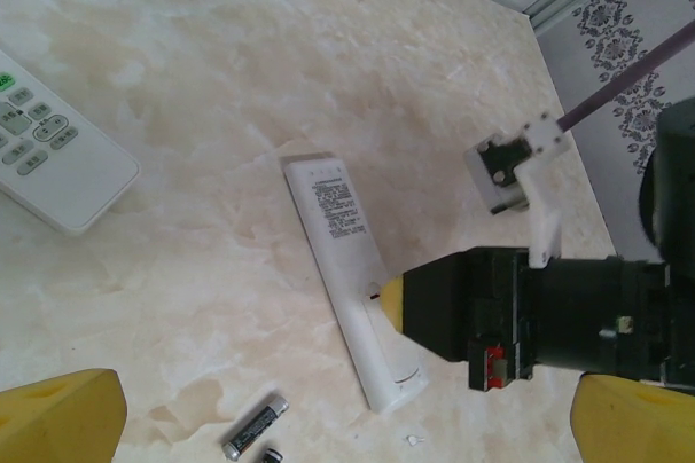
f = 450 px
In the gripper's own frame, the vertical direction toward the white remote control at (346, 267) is down.
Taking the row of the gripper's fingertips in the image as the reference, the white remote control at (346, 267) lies above it.
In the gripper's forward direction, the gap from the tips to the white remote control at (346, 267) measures 8.1 inches.
